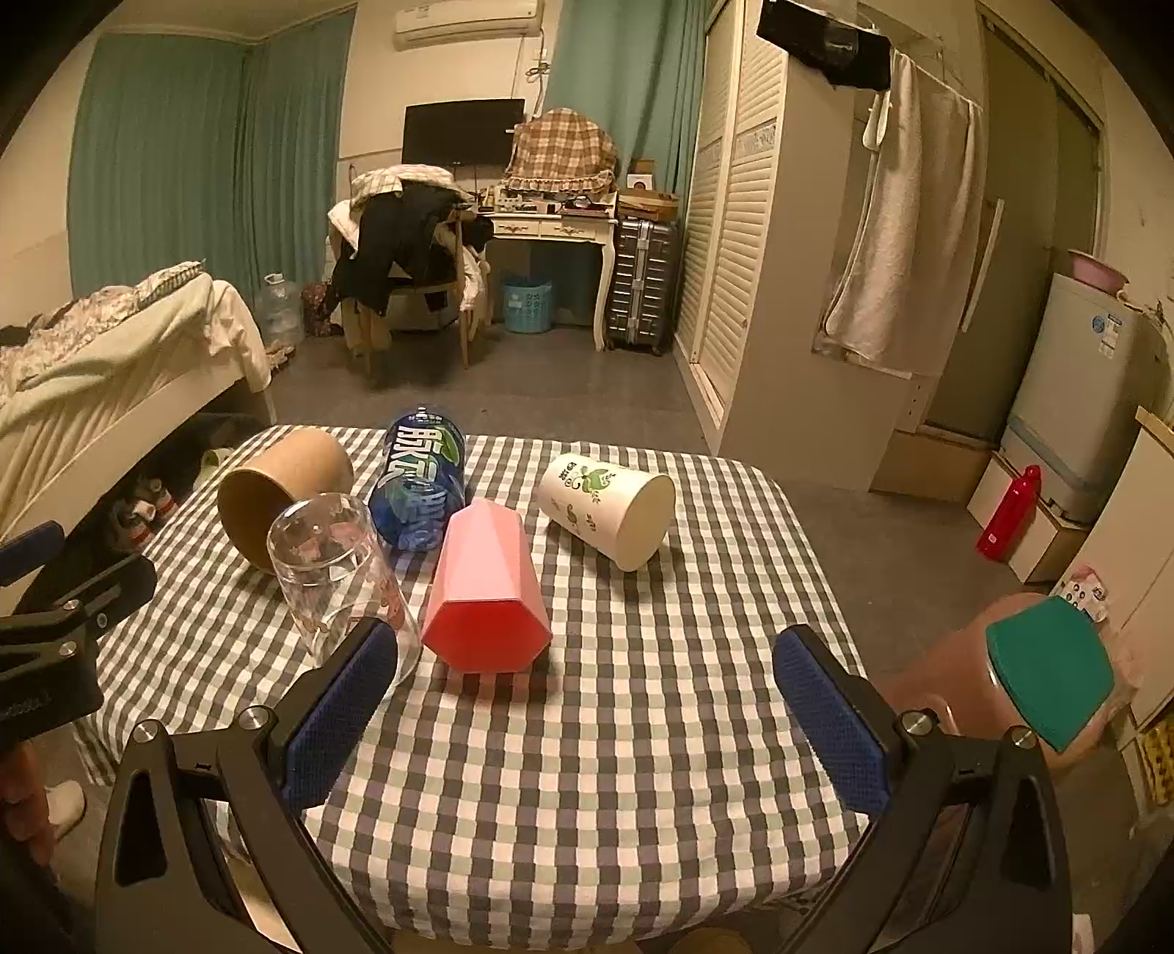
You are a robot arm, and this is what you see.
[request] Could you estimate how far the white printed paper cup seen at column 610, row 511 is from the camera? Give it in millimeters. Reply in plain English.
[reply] From where the picture was taken, the white printed paper cup seen at column 610, row 511 is about 291 mm away.
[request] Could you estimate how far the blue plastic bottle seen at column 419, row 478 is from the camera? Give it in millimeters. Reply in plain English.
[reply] From where the picture was taken, the blue plastic bottle seen at column 419, row 478 is about 279 mm away.
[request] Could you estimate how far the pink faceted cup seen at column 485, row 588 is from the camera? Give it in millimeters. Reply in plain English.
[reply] From where the picture was taken, the pink faceted cup seen at column 485, row 588 is about 217 mm away.
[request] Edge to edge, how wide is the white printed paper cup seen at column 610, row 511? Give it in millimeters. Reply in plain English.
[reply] The width of the white printed paper cup seen at column 610, row 511 is 59 mm.
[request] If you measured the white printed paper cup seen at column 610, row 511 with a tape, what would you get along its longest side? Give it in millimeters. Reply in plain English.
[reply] Judging from the image, the white printed paper cup seen at column 610, row 511 is about 100 mm long.
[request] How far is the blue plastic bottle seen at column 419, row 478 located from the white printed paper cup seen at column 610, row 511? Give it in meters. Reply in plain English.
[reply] Measured in 3D, the distance from the blue plastic bottle seen at column 419, row 478 to the white printed paper cup seen at column 610, row 511 is 0.126 m.
